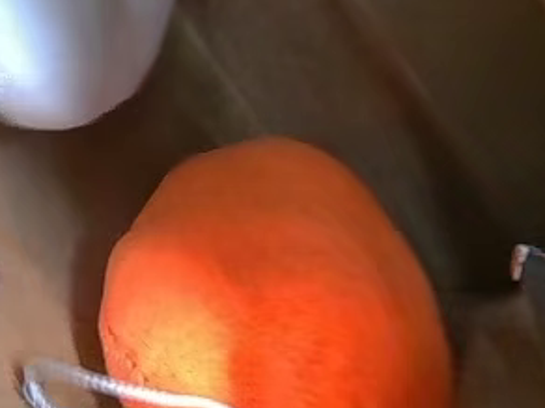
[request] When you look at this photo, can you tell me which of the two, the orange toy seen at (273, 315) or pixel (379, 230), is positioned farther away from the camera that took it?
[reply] Pixel (379, 230)
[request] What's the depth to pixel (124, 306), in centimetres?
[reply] 13.2 cm
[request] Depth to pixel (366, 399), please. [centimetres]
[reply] 12.9 cm
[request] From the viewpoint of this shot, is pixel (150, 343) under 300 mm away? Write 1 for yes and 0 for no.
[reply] 1
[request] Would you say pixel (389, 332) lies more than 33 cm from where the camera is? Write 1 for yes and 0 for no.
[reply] 0
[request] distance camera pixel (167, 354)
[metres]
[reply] 0.128 m
